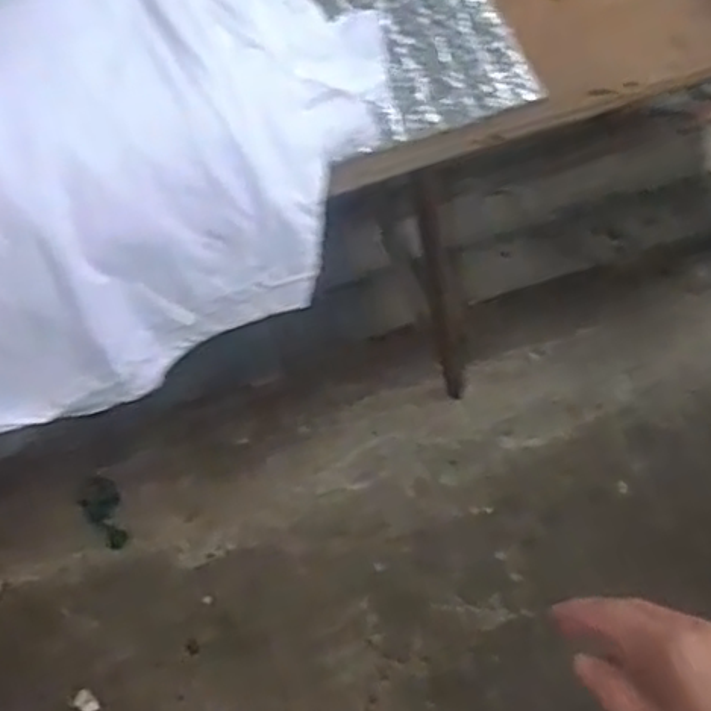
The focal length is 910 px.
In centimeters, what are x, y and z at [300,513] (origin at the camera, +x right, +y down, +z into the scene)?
(-8.1, 24.0, 145.9)

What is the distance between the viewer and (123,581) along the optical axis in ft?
4.82

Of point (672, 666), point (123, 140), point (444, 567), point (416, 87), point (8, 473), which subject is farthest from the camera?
point (8, 473)

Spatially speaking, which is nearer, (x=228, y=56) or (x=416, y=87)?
(x=228, y=56)

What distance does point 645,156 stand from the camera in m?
1.75

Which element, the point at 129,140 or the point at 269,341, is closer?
the point at 129,140

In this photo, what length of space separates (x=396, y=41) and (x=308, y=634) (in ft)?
2.79

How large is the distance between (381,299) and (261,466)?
0.33 meters

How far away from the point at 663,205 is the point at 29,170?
119.6 cm

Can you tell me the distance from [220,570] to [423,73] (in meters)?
0.82

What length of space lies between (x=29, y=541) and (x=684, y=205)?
50.01 inches

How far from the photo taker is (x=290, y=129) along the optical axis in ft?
3.12

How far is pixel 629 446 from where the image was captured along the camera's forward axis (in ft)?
4.65

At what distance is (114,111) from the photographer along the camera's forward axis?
0.91 m

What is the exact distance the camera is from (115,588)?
1465 mm

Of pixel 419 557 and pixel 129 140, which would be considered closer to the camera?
pixel 129 140

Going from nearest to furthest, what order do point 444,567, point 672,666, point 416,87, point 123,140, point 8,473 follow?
point 672,666 < point 123,140 < point 416,87 < point 444,567 < point 8,473

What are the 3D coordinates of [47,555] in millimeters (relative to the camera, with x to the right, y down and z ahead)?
(-477, 308, 1521)

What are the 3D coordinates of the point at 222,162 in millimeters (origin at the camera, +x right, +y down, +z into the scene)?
(-133, -197, 928)

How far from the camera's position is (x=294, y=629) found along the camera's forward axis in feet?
4.58

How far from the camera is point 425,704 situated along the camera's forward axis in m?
1.33

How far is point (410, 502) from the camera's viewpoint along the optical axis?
1.45 m

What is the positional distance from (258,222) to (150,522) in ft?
2.33
